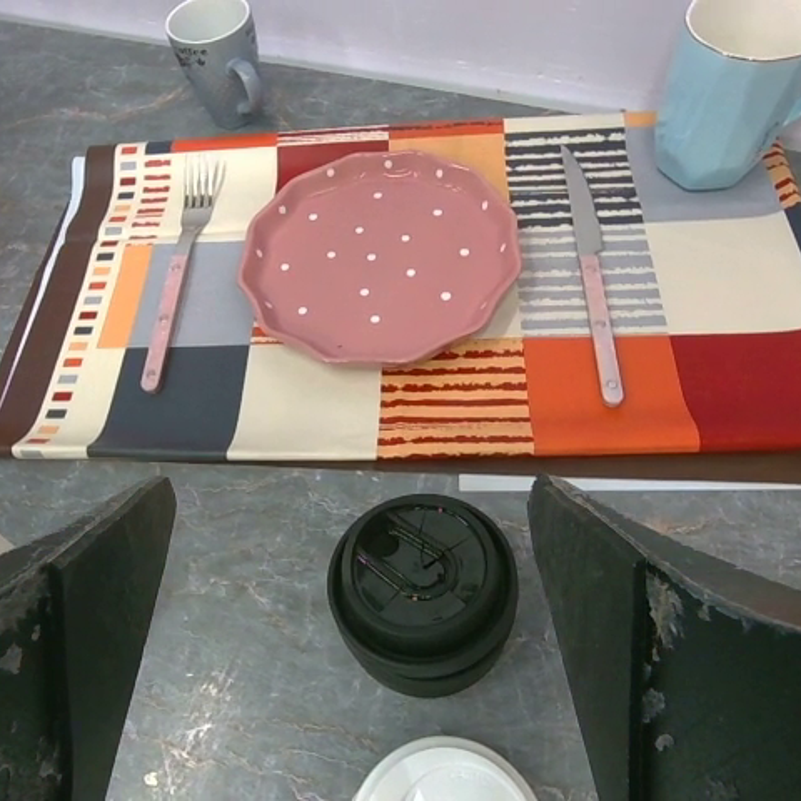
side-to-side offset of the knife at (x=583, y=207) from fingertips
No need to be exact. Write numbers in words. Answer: Right one hundred sixty-seven millimetres.
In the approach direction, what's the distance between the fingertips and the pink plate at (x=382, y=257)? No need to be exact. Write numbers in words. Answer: Two hundred ninety-nine millimetres.
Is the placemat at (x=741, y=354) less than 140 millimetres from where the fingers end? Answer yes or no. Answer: No.
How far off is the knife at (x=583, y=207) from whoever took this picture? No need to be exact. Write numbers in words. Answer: Four hundred seventy-three millimetres.
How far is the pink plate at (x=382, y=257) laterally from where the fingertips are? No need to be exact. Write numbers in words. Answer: Right twenty-one millimetres.
